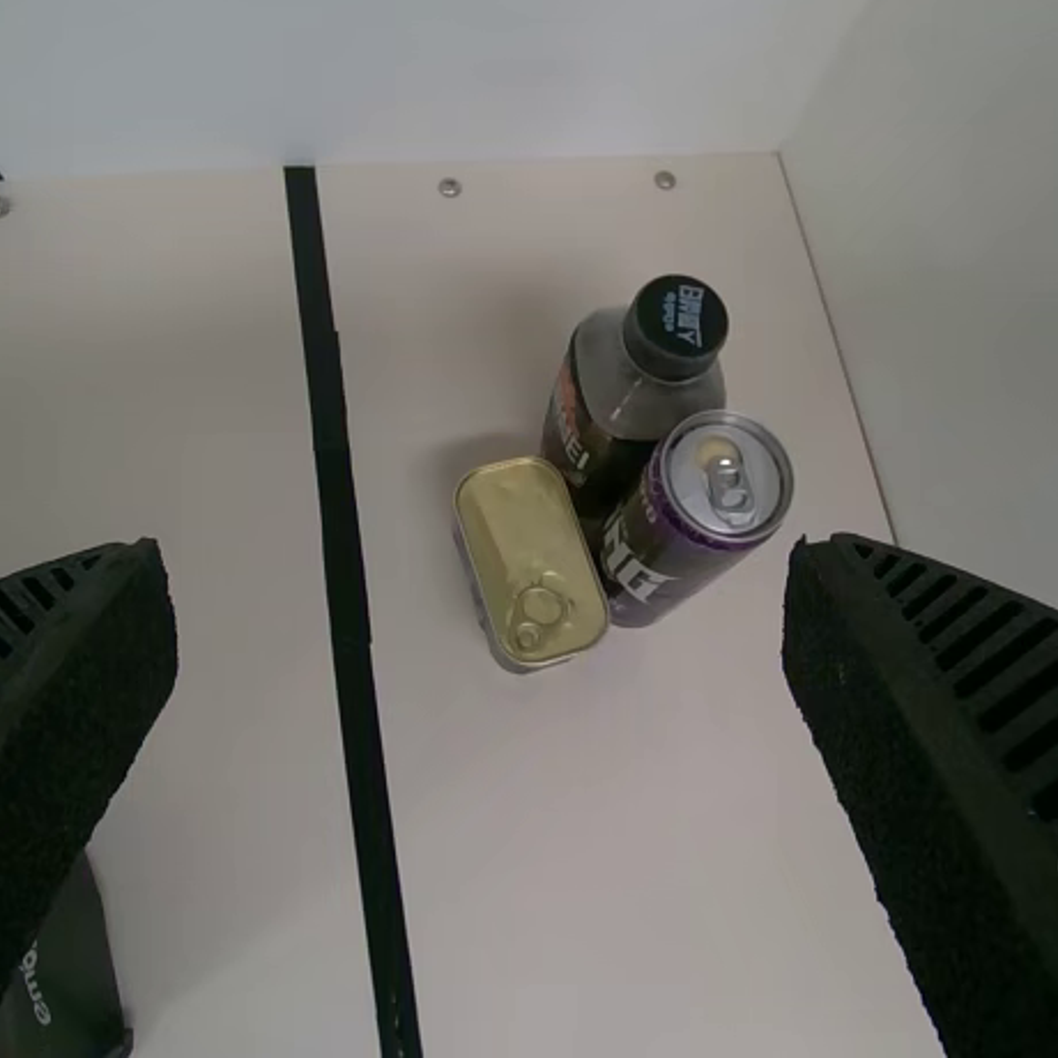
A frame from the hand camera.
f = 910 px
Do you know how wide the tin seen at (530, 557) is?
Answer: About 2.3 inches.
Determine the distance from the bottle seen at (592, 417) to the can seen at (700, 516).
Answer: That's roughly 2.9 inches.
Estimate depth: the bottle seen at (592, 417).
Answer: 15.4 inches, roughly.
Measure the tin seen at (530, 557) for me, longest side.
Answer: around 4.0 inches
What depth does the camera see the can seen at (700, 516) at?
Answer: 13.6 inches or so.
